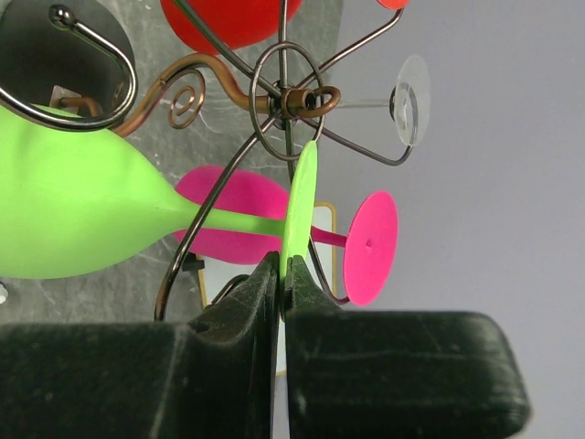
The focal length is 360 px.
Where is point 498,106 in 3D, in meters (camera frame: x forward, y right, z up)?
(0.529, 0.296, 0.164)

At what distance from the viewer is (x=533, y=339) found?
48.2 cm

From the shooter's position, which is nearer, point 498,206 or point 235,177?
point 235,177

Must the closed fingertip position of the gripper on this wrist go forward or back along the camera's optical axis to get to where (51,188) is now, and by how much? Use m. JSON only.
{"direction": "back", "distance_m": 0.018}

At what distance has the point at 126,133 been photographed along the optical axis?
0.891 feet

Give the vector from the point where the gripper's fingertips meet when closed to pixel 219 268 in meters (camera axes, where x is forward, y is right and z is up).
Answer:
(0.374, -0.113, -0.058)

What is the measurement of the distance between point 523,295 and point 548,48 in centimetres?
34.6

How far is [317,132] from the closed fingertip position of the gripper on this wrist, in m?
0.084

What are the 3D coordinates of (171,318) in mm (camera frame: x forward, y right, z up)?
(525, -188, -149)

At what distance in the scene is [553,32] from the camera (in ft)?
1.613

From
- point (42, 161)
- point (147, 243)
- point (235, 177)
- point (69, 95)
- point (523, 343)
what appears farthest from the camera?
point (523, 343)

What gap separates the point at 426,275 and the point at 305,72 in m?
0.414

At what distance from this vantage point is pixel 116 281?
0.451 metres

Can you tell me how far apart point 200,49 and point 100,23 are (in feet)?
0.543

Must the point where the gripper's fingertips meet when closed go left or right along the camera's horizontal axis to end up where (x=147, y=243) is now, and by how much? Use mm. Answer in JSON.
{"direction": "left", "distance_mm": 64}

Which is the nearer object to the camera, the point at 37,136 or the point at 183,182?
the point at 37,136

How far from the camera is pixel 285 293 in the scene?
0.108 metres

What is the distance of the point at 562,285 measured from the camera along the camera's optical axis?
46.7 centimetres

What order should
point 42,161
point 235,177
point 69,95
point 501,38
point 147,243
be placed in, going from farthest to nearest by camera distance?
point 501,38, point 69,95, point 235,177, point 147,243, point 42,161

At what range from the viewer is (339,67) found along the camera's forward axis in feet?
2.320

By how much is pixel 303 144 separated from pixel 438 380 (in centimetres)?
67.6

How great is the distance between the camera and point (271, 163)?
0.628 meters

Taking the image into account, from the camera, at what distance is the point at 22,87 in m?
0.334

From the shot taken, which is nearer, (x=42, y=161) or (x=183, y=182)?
(x=42, y=161)

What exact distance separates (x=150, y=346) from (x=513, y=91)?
24.23 inches

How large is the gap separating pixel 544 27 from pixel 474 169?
8.36 inches

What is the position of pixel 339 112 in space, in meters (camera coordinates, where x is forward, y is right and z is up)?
(0.701, 0.078, 0.205)
